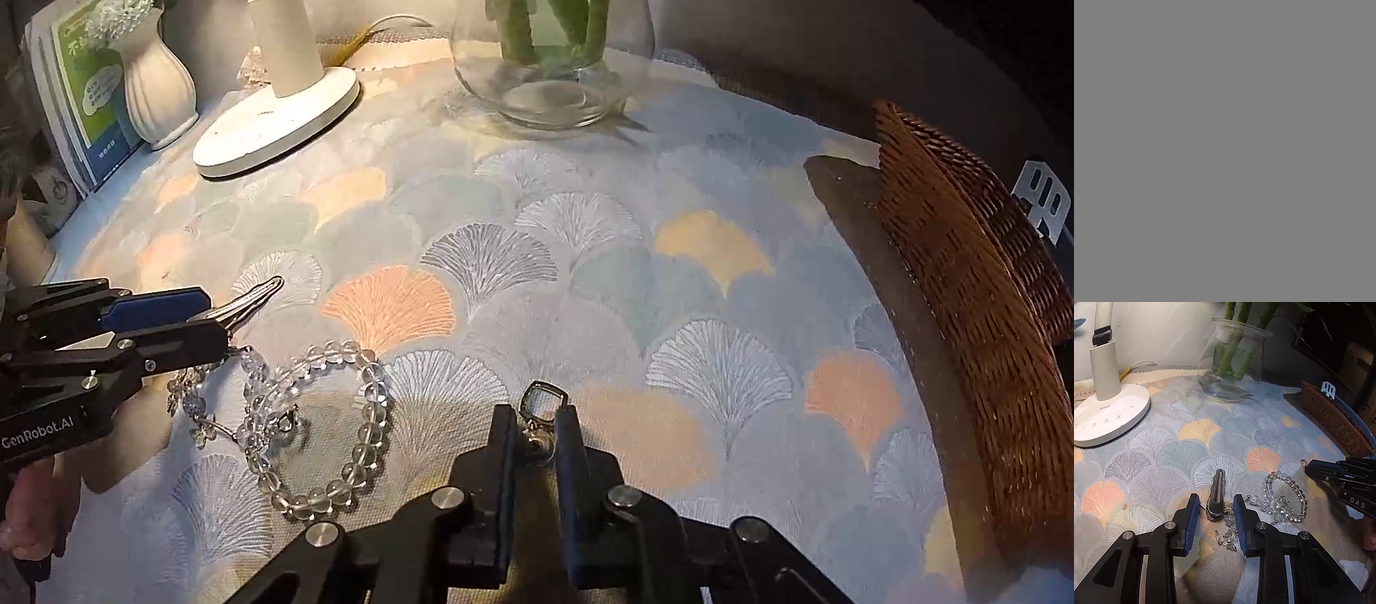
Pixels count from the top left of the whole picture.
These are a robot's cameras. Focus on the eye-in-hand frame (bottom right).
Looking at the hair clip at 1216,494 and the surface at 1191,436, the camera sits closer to the hair clip at 1216,494.
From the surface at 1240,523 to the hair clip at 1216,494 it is 1.9 inches.
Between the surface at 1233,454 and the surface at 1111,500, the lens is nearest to the surface at 1111,500.
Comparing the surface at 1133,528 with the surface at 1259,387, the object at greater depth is the surface at 1259,387.
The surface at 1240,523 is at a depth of 3.3 inches.
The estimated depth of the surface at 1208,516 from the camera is 4.6 inches.
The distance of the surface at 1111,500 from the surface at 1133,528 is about 1.5 inches.
